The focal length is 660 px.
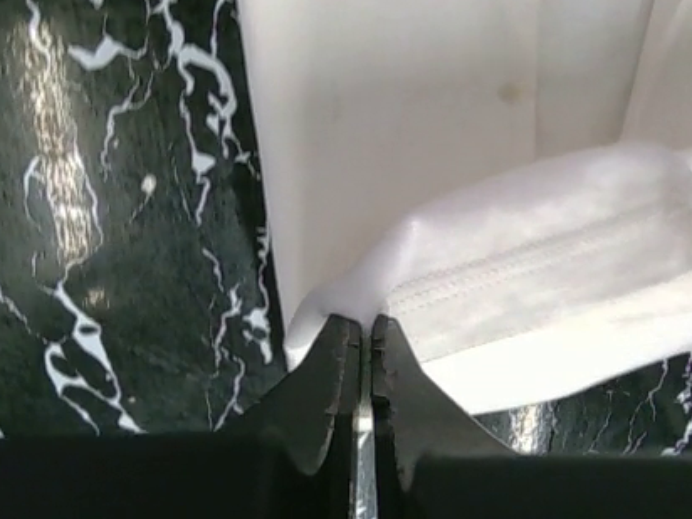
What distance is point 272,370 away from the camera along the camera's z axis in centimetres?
28.7

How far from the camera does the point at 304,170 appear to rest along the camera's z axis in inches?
9.68

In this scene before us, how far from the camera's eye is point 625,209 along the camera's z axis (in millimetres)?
171

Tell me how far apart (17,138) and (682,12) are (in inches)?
9.86

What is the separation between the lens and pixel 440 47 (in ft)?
0.771

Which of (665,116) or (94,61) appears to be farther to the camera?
(665,116)

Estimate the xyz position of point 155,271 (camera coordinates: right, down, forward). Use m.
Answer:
(-0.073, 0.004, 0.257)

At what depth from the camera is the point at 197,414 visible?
0.289 m

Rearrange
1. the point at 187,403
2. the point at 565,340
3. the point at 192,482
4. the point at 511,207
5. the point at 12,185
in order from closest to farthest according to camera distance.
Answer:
the point at 192,482 → the point at 511,207 → the point at 565,340 → the point at 12,185 → the point at 187,403

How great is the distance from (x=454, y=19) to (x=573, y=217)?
0.333ft

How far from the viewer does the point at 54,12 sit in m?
0.212

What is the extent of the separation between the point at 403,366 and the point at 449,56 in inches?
6.41

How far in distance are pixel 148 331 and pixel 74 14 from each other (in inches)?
4.80

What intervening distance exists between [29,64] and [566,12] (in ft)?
0.623

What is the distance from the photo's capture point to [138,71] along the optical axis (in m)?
0.225

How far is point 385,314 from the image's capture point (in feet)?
0.459

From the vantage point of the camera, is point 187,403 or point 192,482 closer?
point 192,482

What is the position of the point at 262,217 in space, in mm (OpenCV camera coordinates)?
(-32, -16, 255)

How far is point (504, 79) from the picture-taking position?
0.244 m

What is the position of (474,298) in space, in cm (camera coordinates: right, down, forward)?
(3.2, 0.9, 16.0)

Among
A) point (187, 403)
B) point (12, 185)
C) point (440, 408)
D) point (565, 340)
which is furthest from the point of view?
point (187, 403)

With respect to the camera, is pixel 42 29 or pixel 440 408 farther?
pixel 42 29

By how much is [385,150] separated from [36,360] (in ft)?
0.527
